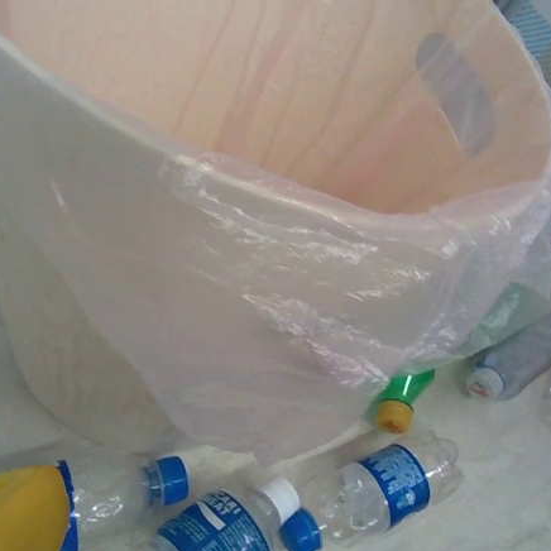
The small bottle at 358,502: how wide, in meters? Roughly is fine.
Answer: Approximately 0.05 meters.
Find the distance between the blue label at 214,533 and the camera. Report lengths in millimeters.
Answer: Approximately 295 millimeters.
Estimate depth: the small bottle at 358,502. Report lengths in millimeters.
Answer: Approximately 358 millimeters.
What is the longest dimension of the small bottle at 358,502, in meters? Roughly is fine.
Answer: Approximately 0.15 meters.
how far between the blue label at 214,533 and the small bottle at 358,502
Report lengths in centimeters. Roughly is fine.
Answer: Approximately 11 centimeters.
